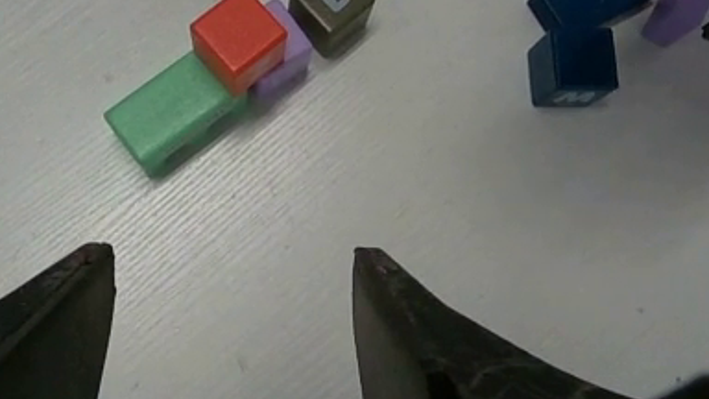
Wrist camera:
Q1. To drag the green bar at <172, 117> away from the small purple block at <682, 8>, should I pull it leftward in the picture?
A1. Yes

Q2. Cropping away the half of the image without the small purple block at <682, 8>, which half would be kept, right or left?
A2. Right

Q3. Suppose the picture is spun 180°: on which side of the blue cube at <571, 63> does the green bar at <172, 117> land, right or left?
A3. Right

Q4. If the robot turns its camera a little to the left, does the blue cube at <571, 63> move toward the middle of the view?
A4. No

